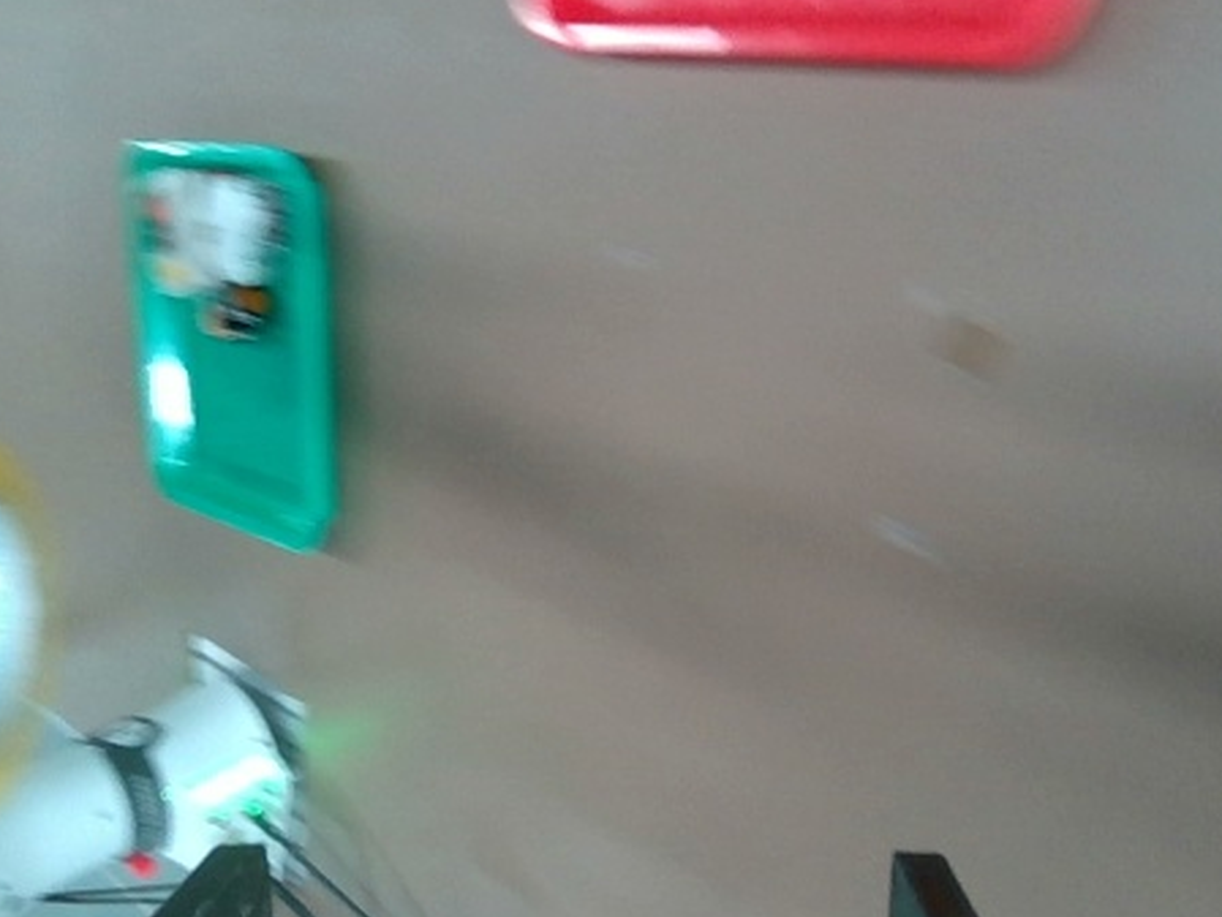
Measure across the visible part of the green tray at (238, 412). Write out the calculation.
Real span: about 33.2 cm
Opposite edges: (222, 146), (242, 529)
Span in pixels = sqrt((242 - 222)^2 + (529 - 146)^2) = 384 px
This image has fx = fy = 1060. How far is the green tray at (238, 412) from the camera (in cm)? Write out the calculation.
Depth = focal length * real span / span in pixels = 1060 * 33.2 / 384 = 91.6 cm
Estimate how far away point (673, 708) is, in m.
0.722
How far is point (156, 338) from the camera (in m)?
0.972
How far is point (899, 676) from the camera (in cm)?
61.1
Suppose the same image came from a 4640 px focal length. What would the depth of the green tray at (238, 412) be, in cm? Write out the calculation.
Depth = focal length * real span / span in pixels = 4640 * 33.2 / 384 = 401.2 cm
